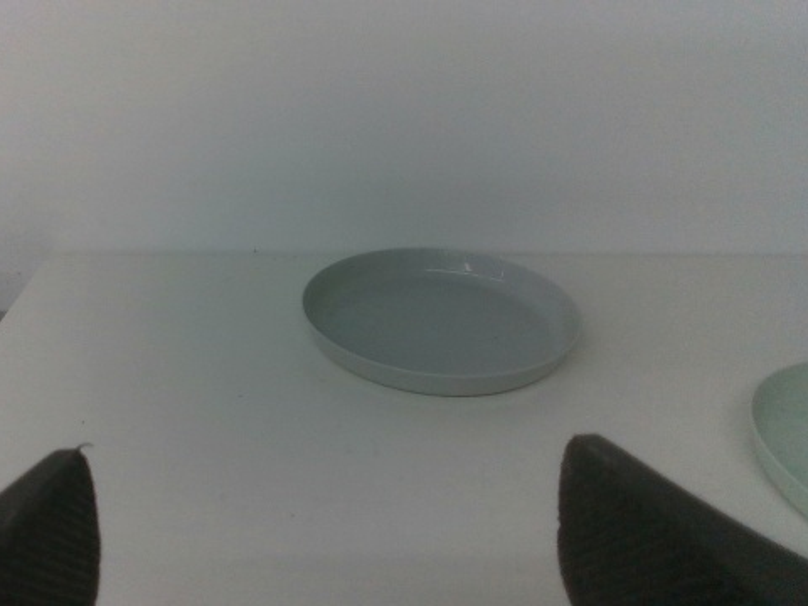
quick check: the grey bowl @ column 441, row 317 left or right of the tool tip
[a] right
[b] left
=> a
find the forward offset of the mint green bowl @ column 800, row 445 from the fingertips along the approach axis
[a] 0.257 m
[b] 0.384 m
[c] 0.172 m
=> a
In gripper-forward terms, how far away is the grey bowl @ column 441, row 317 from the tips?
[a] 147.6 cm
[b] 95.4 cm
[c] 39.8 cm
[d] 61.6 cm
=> c
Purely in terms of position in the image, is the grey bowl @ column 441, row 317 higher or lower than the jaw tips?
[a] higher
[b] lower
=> a
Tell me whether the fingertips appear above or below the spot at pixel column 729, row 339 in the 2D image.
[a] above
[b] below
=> b
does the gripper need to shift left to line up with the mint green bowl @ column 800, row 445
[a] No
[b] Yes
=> a
